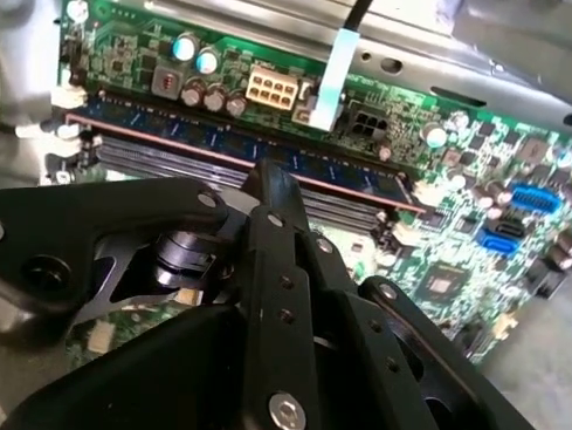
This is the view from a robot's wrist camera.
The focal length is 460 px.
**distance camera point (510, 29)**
about 14.8cm

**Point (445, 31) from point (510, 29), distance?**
about 5.0cm

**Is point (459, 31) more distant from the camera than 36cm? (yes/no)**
no

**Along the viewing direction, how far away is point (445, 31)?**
about 19.4cm

